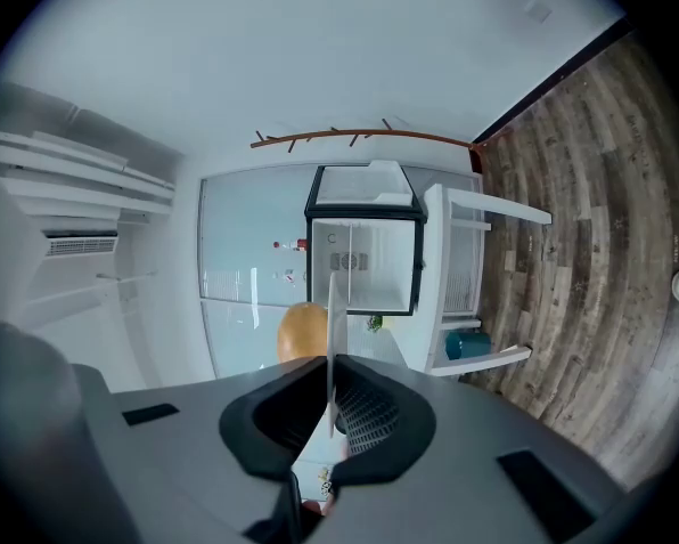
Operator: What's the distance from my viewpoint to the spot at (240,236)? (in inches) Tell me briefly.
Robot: The spot at (240,236) appears at a camera distance of 47.5 inches.
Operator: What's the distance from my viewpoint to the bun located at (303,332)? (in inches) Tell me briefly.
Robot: The bun located at (303,332) appears at a camera distance of 5.3 inches.
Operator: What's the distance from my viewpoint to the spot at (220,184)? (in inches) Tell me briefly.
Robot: The spot at (220,184) appears at a camera distance of 45.6 inches.
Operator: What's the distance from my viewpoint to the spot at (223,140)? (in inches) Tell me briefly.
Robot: The spot at (223,140) appears at a camera distance of 41.1 inches.
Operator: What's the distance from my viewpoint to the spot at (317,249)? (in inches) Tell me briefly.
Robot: The spot at (317,249) appears at a camera distance of 29.5 inches.
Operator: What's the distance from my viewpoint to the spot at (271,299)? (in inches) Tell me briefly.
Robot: The spot at (271,299) appears at a camera distance of 49.6 inches.
